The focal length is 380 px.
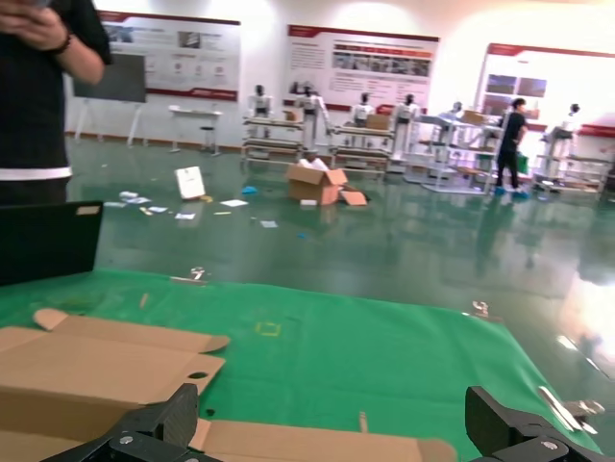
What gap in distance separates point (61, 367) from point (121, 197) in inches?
159.42

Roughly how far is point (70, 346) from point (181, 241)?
108.45 inches

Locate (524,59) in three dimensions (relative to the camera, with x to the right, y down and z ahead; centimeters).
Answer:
(294.6, -239.1, 511.2)

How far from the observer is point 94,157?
5588 millimetres

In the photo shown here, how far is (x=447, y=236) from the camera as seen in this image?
12.212 feet

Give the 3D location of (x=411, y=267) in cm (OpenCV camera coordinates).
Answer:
(81.2, 26.6, 299.3)

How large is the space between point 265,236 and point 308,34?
3.755 metres

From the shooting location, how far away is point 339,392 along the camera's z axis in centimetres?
50.7

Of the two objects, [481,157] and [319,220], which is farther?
[481,157]

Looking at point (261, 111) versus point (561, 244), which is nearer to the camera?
point (561, 244)

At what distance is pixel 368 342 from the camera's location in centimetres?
62.7

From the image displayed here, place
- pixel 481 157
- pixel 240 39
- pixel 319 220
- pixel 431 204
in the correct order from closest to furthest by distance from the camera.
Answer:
pixel 319 220 → pixel 431 204 → pixel 481 157 → pixel 240 39

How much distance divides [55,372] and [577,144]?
6.549 meters

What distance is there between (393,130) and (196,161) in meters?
3.136

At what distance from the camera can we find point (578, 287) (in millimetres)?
2813

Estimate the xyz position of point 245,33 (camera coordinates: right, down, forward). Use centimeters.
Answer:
(-99.2, -309.9, 579.2)

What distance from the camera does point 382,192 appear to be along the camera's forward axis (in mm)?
5302

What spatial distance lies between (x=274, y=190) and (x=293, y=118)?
159.1cm

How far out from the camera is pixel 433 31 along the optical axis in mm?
5308

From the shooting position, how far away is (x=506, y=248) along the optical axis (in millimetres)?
3505

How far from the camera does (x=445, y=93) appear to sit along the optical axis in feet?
18.034

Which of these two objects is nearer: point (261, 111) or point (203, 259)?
point (203, 259)

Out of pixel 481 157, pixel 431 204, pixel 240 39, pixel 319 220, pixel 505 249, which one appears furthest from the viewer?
pixel 240 39
